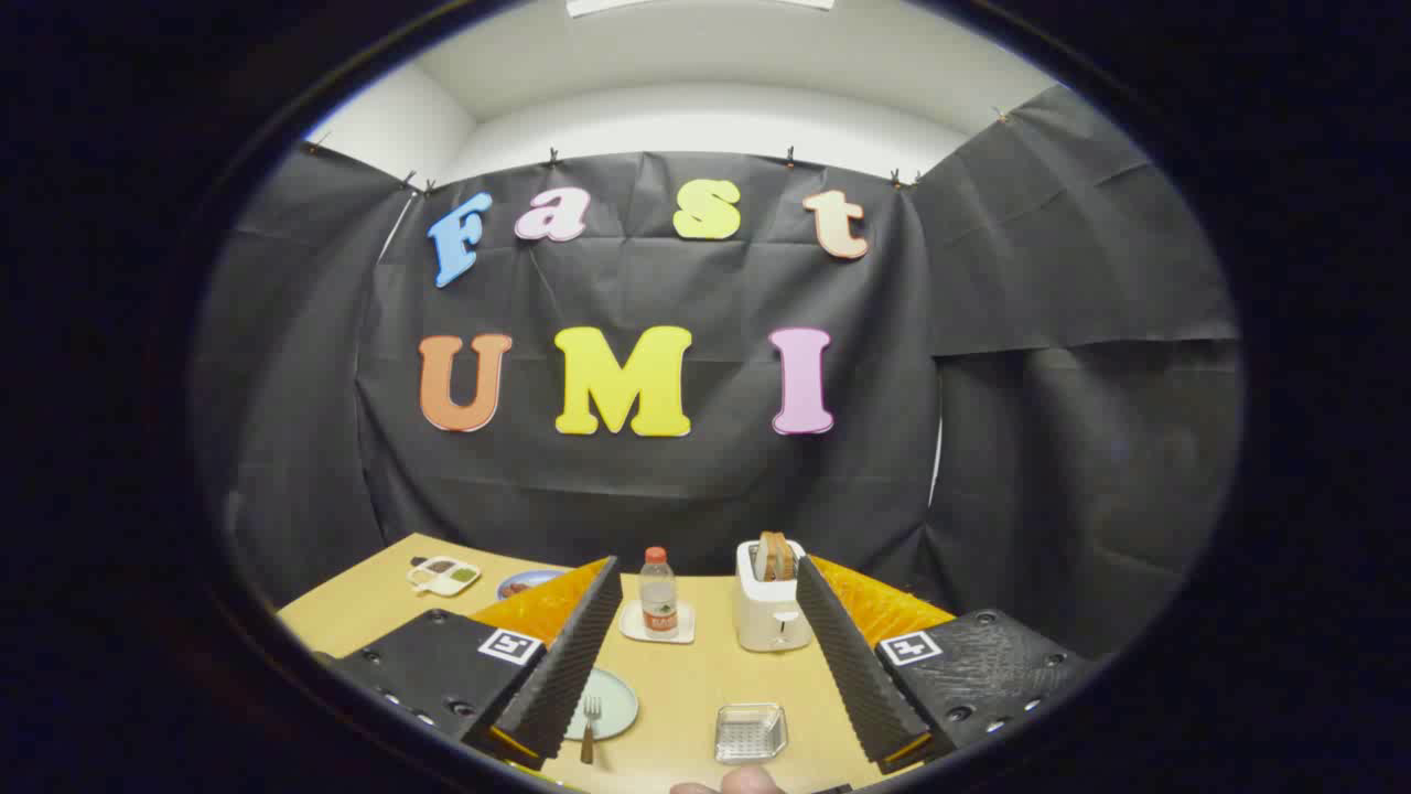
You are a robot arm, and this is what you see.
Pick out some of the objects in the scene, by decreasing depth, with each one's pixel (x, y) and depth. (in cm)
1. orange letter: [831, 208], 90.6 cm
2. yellow letter: [707, 211], 88.0 cm
3. yellow letter: [652, 372], 85.1 cm
4. orange letter: [438, 353], 77.4 cm
5. blue letter: [455, 235], 77.3 cm
6. white tray: [631, 623], 50.8 cm
7. bread slice: [765, 557], 50.5 cm
8. plastic bottle with red cap: [658, 591], 45.4 cm
9. white toaster: [768, 617], 41.7 cm

